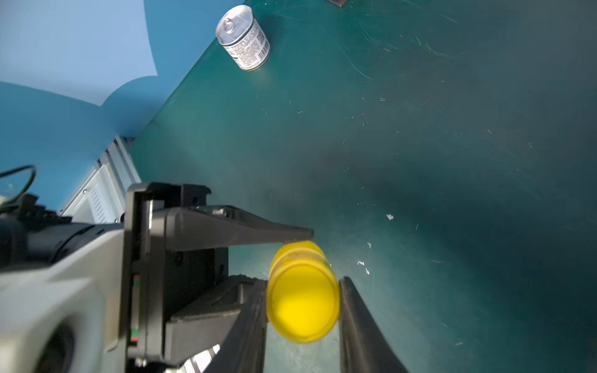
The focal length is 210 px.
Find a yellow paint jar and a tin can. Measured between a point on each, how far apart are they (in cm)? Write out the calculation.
Yellow paint jar: at (303, 292), depth ≈ 8.7 cm
Tin can: at (239, 33), depth ≈ 34.6 cm
Difference in the image plane ≈ 28.2 cm
Depth difference = 34.6 - 8.7 = 25.9 cm
Total distance = sqrt(difference in the image plane^2 + depth difference^2) = sqrt(28.2^2 + 25.9^2) = 38.3 cm
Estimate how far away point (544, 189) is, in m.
0.201
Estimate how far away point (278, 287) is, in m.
0.087
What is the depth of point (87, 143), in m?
0.469
